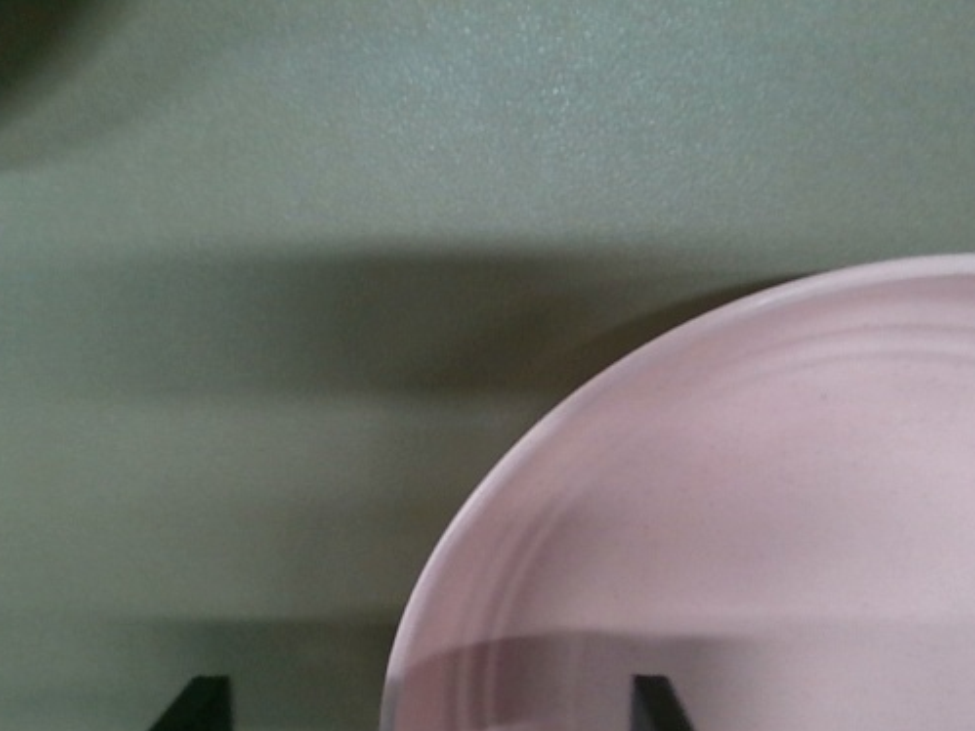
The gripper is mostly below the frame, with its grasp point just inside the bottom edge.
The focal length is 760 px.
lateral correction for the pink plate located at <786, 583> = Right
